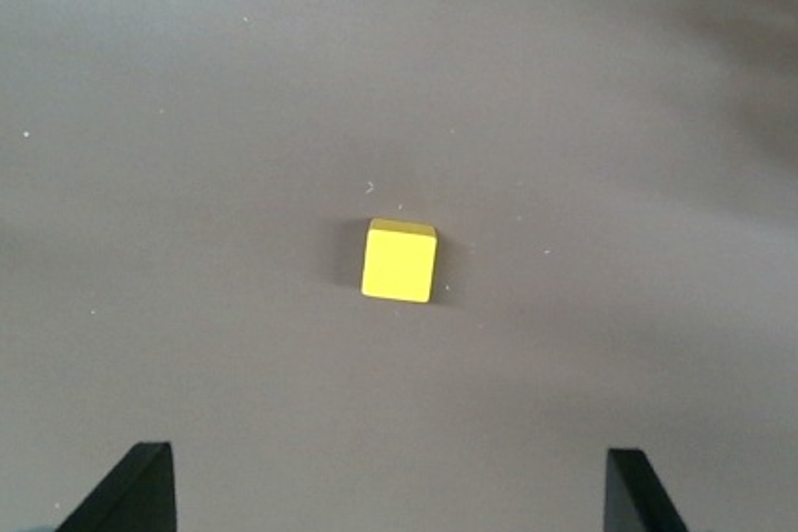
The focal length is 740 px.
> Give the along-axis distance from the fingertip plane to the block.
roughly 380 millimetres
